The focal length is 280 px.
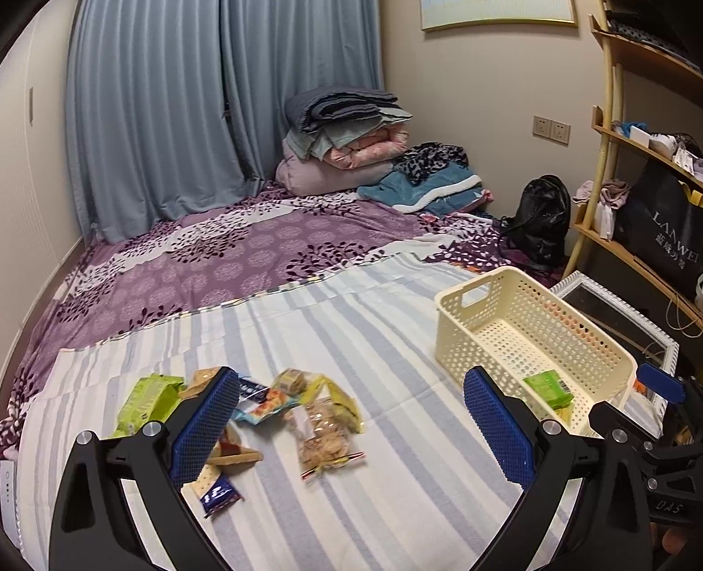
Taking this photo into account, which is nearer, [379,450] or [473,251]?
[379,450]

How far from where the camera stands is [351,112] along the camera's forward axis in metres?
1.078

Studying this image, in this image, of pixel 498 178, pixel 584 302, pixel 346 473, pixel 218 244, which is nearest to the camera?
pixel 346 473

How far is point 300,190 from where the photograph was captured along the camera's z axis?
1.295 meters

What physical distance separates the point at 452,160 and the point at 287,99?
97.8 cm

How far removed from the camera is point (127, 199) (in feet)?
3.258

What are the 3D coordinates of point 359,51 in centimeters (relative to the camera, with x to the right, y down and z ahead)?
(5.4, -142.6, 125.7)

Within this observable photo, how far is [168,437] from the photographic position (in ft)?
0.199

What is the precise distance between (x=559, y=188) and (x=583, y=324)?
0.688 metres

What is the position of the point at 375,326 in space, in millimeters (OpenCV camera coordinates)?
(41, 71, 483)

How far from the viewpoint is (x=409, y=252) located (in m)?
0.860

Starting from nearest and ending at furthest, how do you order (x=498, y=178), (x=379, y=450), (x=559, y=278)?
(x=379, y=450)
(x=559, y=278)
(x=498, y=178)

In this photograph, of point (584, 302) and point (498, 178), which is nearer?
point (584, 302)

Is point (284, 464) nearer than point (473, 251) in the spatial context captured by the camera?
Yes

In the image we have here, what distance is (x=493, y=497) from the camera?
0.214 meters

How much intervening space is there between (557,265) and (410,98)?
1.248m

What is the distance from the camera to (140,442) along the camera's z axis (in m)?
0.052

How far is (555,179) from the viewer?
742 mm

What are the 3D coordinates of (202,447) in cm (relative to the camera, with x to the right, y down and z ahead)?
(-4.9, 5.3, 7.1)

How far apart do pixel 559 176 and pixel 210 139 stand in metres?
1.574

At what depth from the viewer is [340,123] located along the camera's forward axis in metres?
1.123

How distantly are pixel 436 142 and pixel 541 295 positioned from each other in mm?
1127

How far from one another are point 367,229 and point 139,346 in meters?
0.835
